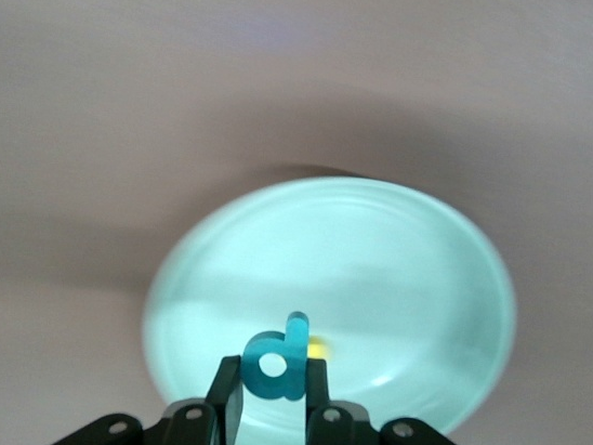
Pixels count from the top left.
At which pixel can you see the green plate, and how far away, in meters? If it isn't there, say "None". (409,273), 0.23 m
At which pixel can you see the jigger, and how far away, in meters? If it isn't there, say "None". None
